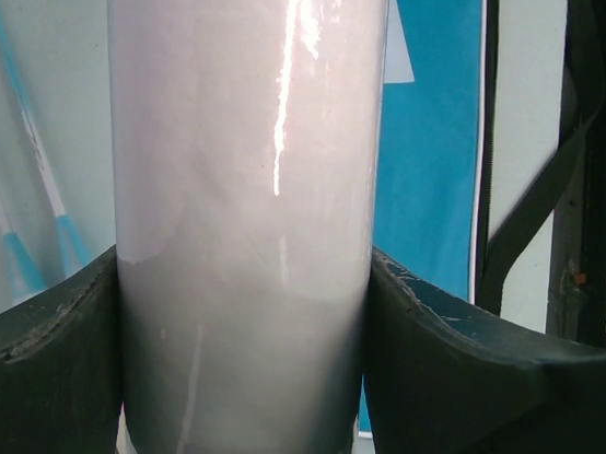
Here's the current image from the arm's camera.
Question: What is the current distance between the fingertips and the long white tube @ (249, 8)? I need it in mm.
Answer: 84

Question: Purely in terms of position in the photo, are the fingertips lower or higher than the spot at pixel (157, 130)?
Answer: lower

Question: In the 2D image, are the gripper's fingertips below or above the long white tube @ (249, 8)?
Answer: below

